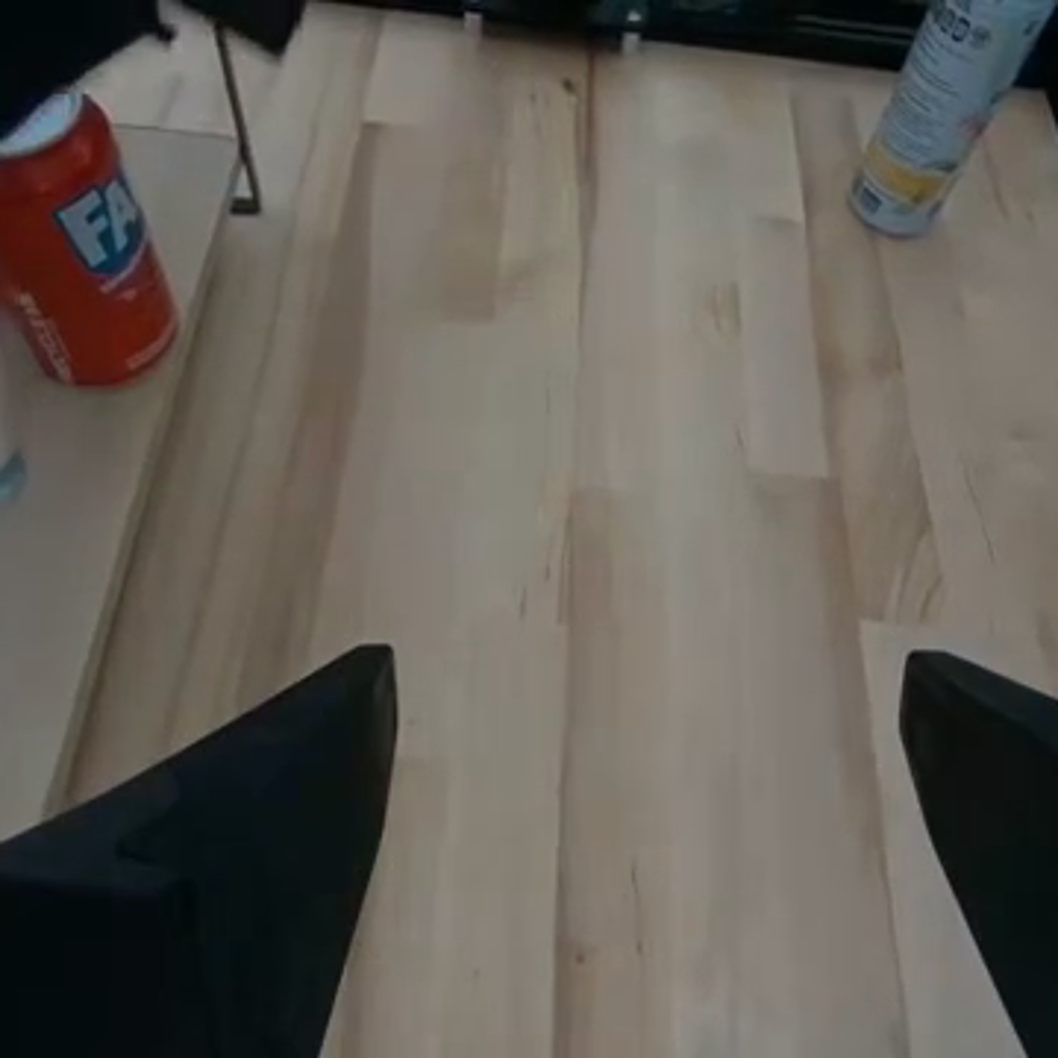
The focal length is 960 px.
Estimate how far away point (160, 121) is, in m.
0.568
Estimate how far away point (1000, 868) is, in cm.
8.8
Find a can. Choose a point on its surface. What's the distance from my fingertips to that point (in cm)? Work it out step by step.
Where the fingertips would meet: at (676, 704), depth: about 11.0 cm
Can: at (938, 119), depth: about 51.7 cm
Ahead = object depth - fingertip depth = 51.7 - 11.0 = 40.7 cm
Right of the fingertips: about 18.2 cm
Down from the fingertips: about -24.8 cm
Straight-line distance = sqrt(ahead^2 + right^2 + down^2) = sqrt(40.7^2 + 18.2^2 + (-24.8)^2) = 51.0 cm
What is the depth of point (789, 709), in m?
0.430
